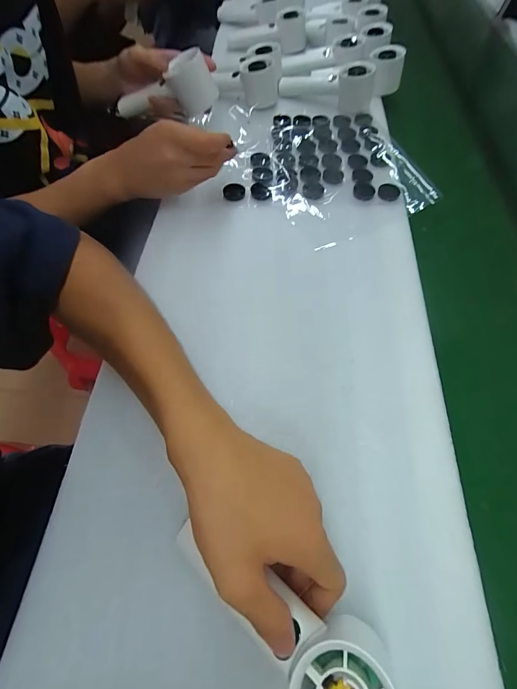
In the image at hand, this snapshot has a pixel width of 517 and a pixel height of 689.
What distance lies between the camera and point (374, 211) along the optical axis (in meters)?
0.424

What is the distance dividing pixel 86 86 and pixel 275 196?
402 mm

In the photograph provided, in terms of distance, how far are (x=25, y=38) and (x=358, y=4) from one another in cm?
62.1

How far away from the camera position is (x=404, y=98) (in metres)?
0.554

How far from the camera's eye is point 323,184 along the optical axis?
454mm

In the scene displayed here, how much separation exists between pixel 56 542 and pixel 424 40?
0.816 metres

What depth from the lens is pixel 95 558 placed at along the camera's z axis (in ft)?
0.832

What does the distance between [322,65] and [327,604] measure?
753mm

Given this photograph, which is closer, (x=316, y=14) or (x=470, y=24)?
(x=316, y=14)

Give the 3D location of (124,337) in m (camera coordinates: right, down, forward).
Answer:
(-0.087, -0.006, 0.219)

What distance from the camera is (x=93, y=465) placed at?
0.911ft

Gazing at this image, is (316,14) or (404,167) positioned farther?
(316,14)

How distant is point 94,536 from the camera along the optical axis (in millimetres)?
260

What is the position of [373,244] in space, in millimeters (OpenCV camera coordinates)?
(142, -124, 392)

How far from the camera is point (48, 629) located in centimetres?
23.7

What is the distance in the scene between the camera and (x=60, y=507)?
0.269 m

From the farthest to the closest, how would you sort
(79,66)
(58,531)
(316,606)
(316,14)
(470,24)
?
(470,24), (316,14), (79,66), (58,531), (316,606)

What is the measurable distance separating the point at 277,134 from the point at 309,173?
0.106 m

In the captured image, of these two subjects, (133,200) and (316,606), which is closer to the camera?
(316,606)

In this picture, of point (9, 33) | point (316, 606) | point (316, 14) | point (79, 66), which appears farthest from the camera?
point (316, 14)

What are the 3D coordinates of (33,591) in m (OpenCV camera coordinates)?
(-0.154, 0.166, 0.246)

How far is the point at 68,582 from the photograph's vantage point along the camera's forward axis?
24.8 centimetres

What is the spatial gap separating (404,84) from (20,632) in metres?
0.828
